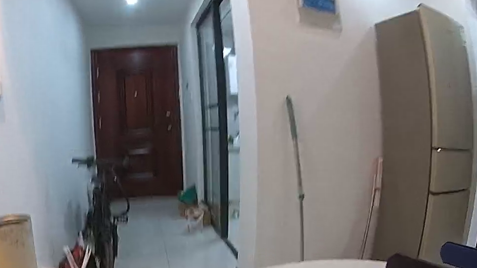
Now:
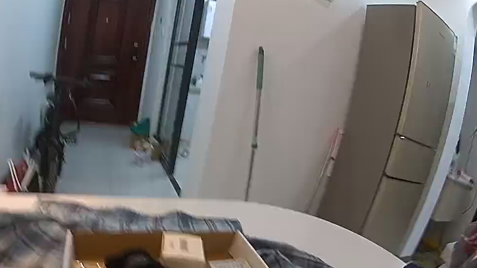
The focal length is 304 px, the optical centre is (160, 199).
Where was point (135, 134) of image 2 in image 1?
[183, 203]
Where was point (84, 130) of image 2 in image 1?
[133, 207]
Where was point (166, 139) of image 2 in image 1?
[215, 203]
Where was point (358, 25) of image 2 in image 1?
[371, 48]
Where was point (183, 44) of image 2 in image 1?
[214, 105]
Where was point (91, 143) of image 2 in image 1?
[142, 218]
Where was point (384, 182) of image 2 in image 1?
[431, 200]
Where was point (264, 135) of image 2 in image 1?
[309, 184]
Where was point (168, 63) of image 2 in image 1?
[202, 126]
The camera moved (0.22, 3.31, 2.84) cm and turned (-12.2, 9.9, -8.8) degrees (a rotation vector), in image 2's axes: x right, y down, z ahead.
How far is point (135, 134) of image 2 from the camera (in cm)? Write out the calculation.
In image 1: (183, 203)
Lens distortion: small
With the camera's turn undone = (183, 203) rotated by (12.2, -9.9, 8.8) degrees = (134, 137)
Disparity in y = 137 - 134 = 3 px, too small to triangulate
Depth by eye ≈ 336.2 cm
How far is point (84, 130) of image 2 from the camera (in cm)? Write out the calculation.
In image 1: (133, 207)
Lens distortion: small
With the camera's turn undone = (133, 207) rotated by (12.2, -9.9, 8.8) degrees = (82, 132)
Disparity in x = 82 - 84 = -2 px, too small to triangulate
Depth by eye ≈ 381.3 cm
